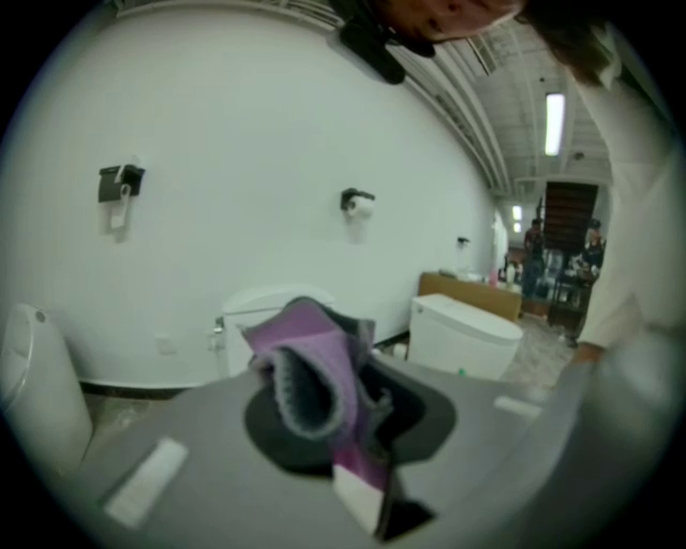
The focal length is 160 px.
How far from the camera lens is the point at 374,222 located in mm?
967

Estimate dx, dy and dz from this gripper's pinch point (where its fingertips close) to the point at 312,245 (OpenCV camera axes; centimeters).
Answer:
(-16.1, -20.0, 66.7)

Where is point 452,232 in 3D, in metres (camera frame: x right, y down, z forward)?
(1.271, -0.496, 1.637)

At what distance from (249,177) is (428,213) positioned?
136.9 cm

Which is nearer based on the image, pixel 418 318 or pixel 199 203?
pixel 199 203

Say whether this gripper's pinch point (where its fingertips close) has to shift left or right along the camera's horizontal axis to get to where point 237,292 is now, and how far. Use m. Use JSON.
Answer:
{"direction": "left", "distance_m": 0.466}

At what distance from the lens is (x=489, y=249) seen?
9.936ft

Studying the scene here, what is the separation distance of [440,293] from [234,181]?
150.9 cm

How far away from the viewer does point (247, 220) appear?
0.596 metres

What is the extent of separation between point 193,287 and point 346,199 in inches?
32.30

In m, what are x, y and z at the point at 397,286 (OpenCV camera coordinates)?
(0.410, 0.093, 1.198)

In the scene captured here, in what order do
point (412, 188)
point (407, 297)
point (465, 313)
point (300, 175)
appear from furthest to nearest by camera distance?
point (407, 297), point (412, 188), point (465, 313), point (300, 175)

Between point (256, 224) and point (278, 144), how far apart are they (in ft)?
1.285

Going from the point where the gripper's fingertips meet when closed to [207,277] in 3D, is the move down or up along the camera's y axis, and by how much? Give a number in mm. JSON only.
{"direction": "up", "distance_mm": 43}

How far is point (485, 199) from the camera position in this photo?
2.466m

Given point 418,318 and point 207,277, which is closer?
point 207,277

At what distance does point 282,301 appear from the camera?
466mm

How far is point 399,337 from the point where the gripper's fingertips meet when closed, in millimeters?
1412

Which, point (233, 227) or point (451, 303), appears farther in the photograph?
point (451, 303)

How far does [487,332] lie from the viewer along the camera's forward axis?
1.975 feet

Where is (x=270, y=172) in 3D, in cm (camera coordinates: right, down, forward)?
(-32.0, -45.2, 60.5)

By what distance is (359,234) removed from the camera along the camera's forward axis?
92.0cm

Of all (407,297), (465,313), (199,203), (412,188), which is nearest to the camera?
(199,203)

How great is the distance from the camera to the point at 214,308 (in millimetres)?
576

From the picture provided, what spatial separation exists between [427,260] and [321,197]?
111.1 cm

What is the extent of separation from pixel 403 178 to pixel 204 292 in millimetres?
1385

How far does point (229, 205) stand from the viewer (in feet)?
1.791
